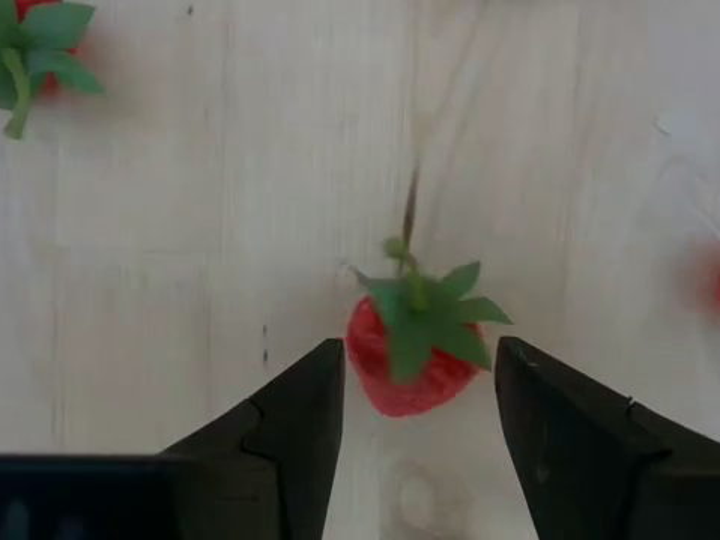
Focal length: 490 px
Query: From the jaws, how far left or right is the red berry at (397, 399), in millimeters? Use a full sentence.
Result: To be in line with the red berry at (397, 399), the fingertips should slide 3 millimeters to the left.
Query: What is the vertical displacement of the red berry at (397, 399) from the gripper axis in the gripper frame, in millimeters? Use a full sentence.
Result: The TCP, moving up or down in the tool frame to center on the red berry at (397, 399), needs to go 6 millimeters down.
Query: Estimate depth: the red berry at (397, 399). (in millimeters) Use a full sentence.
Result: The camera depth at the red berry at (397, 399) is 105 millimeters.
